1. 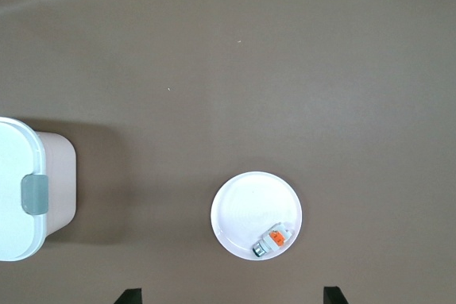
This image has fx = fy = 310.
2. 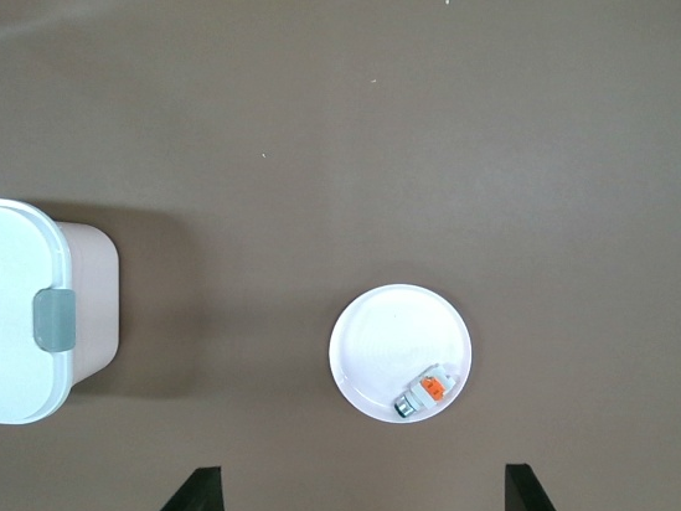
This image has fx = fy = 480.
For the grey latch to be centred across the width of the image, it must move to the right.
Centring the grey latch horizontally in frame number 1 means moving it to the right.
